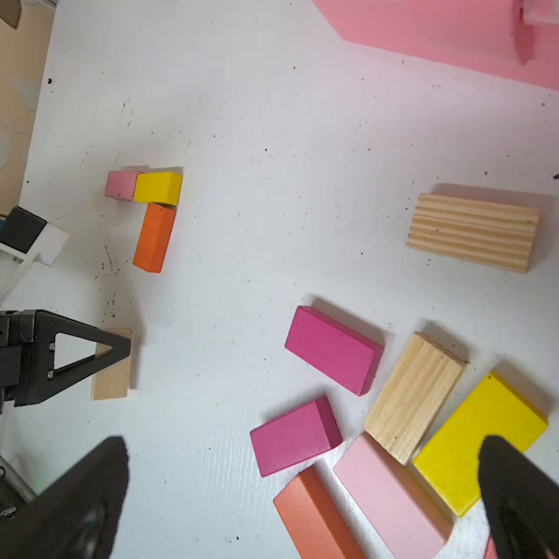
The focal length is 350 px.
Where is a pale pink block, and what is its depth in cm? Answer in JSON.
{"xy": [398, 507], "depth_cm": 18.6}
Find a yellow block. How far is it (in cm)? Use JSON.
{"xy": [493, 412], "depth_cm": 16.9}
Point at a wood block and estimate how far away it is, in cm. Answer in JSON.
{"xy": [465, 229], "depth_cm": 18.8}
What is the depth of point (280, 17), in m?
0.307
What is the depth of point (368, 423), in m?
0.201
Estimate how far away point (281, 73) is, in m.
0.296
